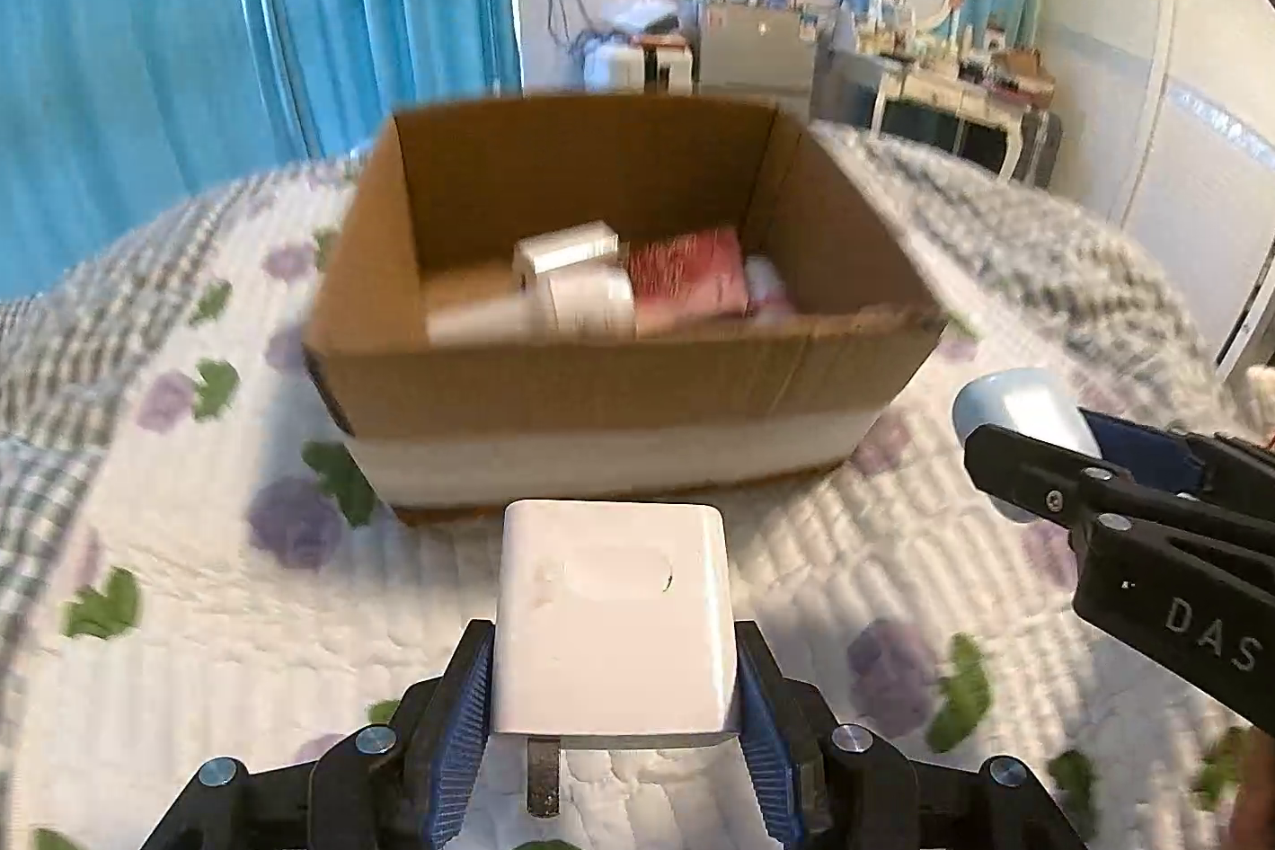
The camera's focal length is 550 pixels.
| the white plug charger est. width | 4 centimeters. |
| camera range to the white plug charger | 10 centimeters. |
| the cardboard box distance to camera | 18 centimeters. |
